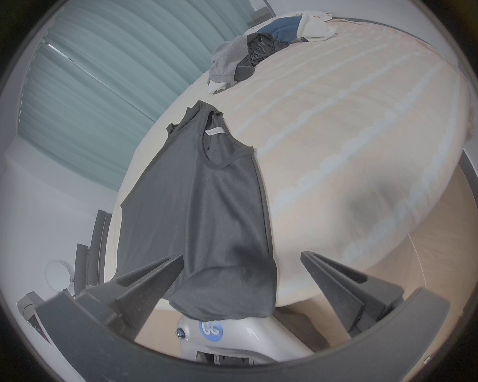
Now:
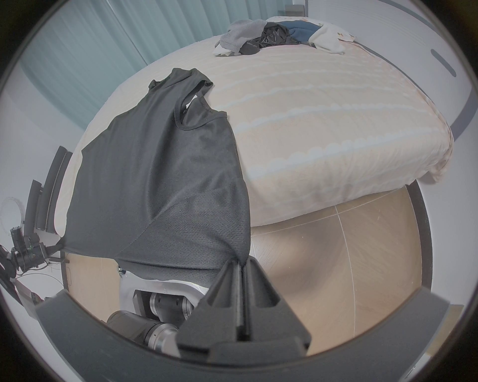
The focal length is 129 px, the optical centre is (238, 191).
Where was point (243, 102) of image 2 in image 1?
[271, 150]
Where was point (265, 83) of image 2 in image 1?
[286, 109]
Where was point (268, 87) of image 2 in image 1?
[294, 115]
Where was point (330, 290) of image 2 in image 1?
out of view
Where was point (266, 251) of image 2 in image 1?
hidden
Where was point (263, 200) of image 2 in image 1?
hidden
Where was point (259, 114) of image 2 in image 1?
[303, 167]
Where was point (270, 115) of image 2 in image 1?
[320, 165]
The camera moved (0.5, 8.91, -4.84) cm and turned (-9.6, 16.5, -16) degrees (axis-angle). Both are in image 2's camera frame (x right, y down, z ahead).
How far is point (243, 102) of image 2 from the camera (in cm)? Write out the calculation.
In image 1: (271, 150)
Lens distortion: too large to triangulate
Estimated depth ≈ 20.4 cm
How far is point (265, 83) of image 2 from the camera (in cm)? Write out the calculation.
In image 1: (286, 109)
Lens distortion: too large to triangulate
Estimated depth ≈ 21.7 cm
